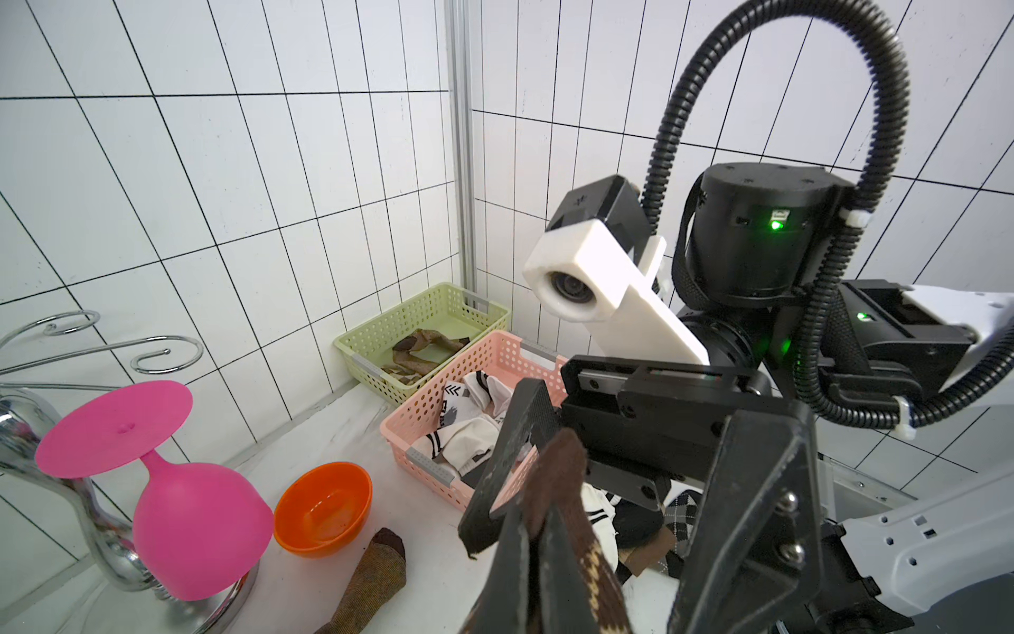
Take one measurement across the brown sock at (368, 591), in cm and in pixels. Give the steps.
True span ~ 4.7 cm
Endpoints: (350, 580), (386, 602)
Apparent span = sqrt((386 - 350)**2 + (602 - 580)**2) = 42 px
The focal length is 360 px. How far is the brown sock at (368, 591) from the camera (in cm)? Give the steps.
Depth = focal length * true span / apparent span = 360 * 4.7 / 42 = 40.3 cm
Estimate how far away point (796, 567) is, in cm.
9.8
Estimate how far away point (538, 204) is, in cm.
72.2
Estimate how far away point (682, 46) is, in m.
0.487
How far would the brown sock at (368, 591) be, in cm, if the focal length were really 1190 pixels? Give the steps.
Depth = focal length * true span / apparent span = 1190 * 4.7 / 42 = 133.2 cm
